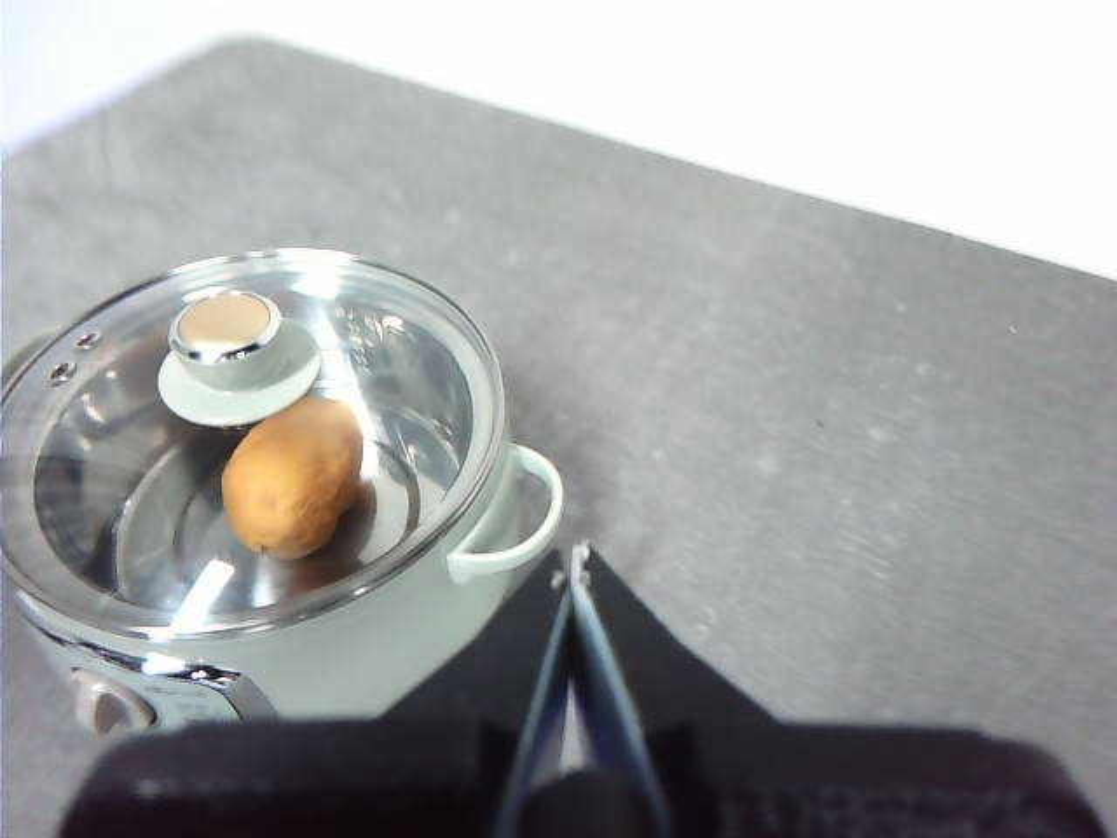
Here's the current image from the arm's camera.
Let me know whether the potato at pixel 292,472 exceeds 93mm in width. no
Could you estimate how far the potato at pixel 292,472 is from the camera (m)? 0.398m
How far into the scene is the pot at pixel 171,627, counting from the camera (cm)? 30.7cm
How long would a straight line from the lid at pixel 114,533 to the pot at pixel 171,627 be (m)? 0.126m
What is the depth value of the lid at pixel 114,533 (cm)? 40.3cm
